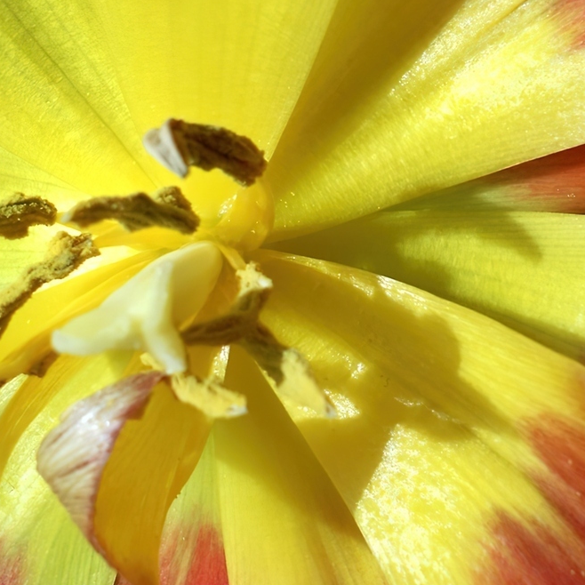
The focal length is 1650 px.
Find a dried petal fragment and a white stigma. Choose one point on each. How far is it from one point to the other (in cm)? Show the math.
Dried petal fragment: pixel (124, 469), depth ≈ 12.6 cm
White stigma: pixel (148, 309), depth ≈ 12.3 cm
Gap in the image plane ≈ 1.3 cm
Depth gap = 12.6 - 12.3 = 0.3 cm
Total distance = sqrt(gap in the image plane^2 + depth gap^2) = sqrt(1.3^2 + 0.3^2) = 1.3 cm
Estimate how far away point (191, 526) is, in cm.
14.9
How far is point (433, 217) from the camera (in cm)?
14.1
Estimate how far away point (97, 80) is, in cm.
13.8
